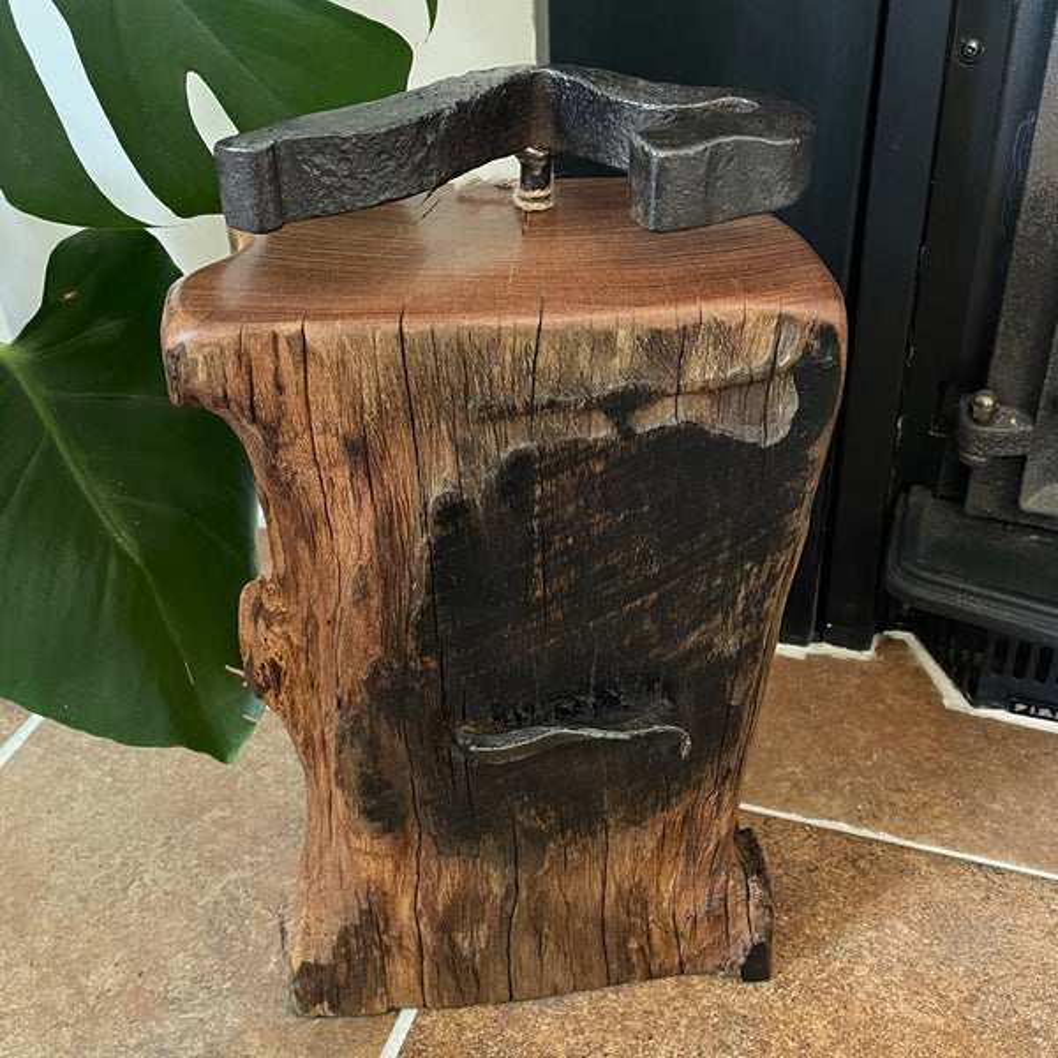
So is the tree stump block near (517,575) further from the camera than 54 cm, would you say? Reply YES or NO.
YES
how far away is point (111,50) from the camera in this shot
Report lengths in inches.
35.6 in
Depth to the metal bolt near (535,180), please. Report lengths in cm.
92.3 cm
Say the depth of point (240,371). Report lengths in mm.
825 mm
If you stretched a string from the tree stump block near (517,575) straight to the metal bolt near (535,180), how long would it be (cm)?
20.0 cm
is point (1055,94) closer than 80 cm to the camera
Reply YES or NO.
NO
